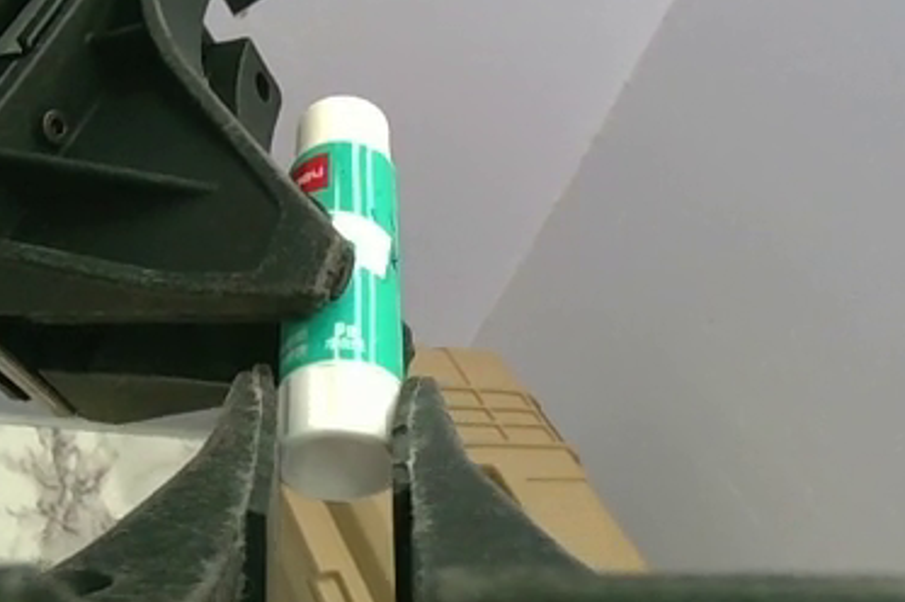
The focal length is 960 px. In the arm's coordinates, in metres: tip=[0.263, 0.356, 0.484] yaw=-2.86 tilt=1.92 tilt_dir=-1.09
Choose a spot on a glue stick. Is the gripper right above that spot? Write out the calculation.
Glue stick: pixel (340, 360)
Where the gripper would land: (356, 401)
Gap right in the picture ≈ -0.007 m
Gap up in the picture ≈ -0.008 m (as if seen from straight overhead; perspective puts the point's pixel above the landing spot)
Picture right, in the arm's axes = (cos(yaw), sin(yaw)) = (cos(-2.86), sin(-2.86)) = (-0.961, -0.278)
Picture up, in the arm's axes = (-sin(yaw), cos(yaw)) = (0.278, -0.961)
Move = gap right · picture right + gap up · picture up = -0.007 · (-0.961, -0.278) + (-0.008) · (0.278, -0.961) = (0.005, 0.010) m
New position = tip + move = (0.263, 0.356) + (0.005, 0.010) = (0.268, 0.366) m
Distance to move = √(0.005² + 0.010²) = 0.011 m
Lined up (within 0.02 m)? 0.011 < 0.02, so yes
